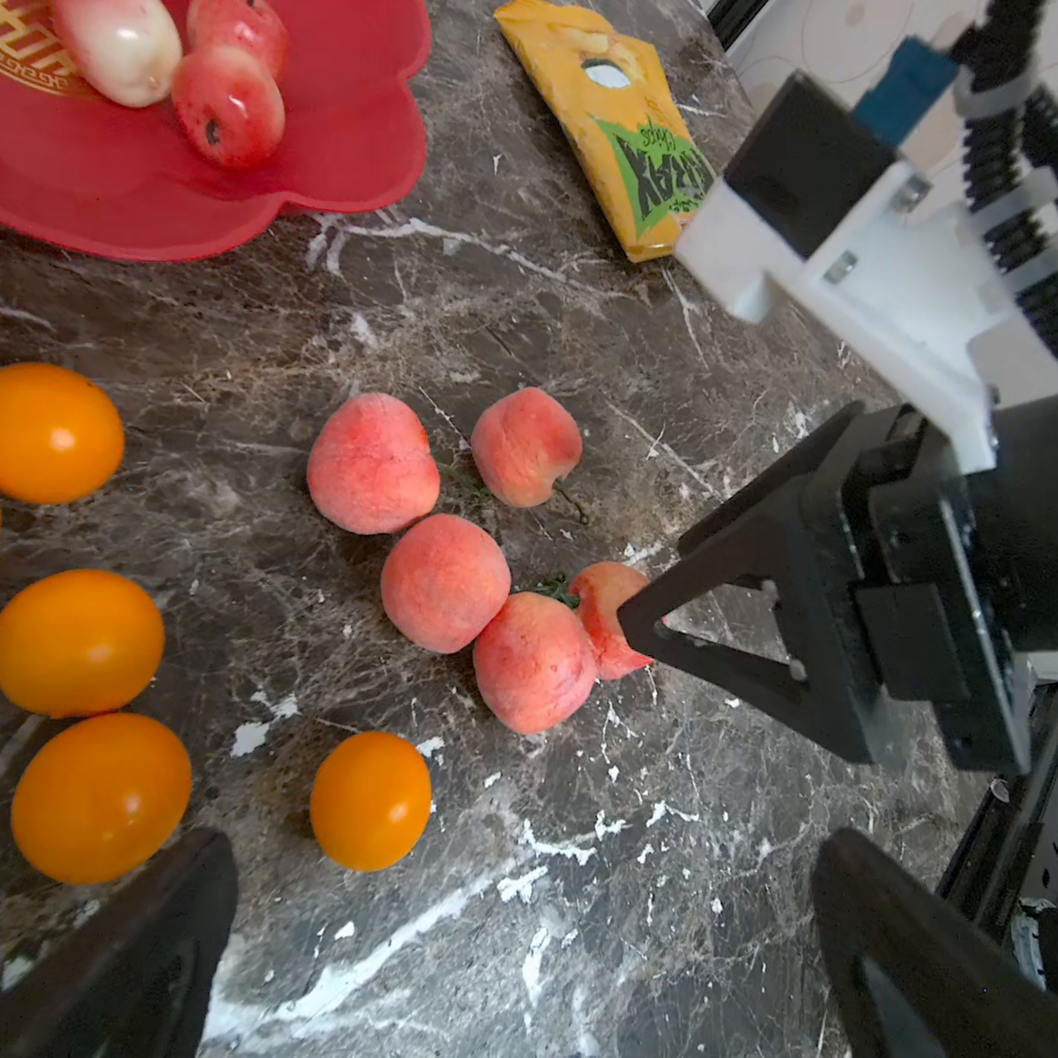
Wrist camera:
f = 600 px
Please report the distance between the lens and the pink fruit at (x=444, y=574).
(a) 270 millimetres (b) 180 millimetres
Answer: (b) 180 millimetres
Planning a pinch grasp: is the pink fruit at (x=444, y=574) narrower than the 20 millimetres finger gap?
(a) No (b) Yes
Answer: (a) No
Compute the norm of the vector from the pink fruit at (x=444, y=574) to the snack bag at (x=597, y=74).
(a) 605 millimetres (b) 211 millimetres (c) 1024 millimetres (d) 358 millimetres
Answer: (d) 358 millimetres
